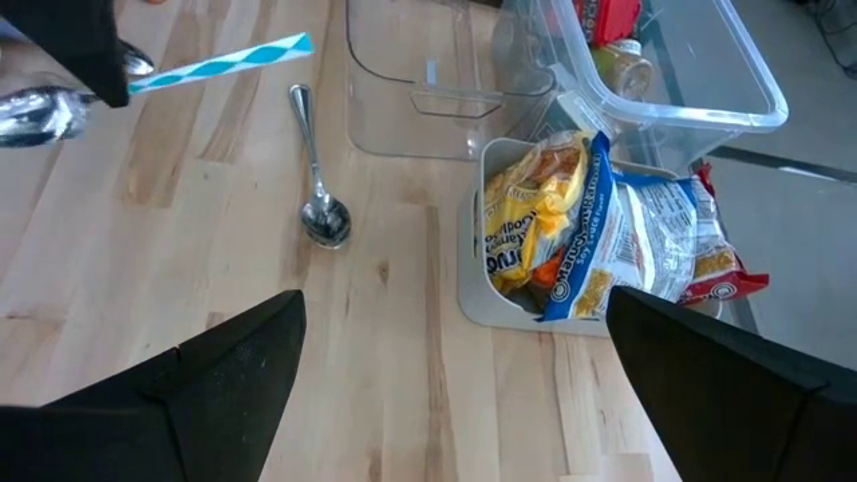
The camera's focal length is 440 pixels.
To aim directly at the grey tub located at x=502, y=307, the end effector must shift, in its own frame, down.
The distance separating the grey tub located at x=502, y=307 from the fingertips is 211 millimetres.
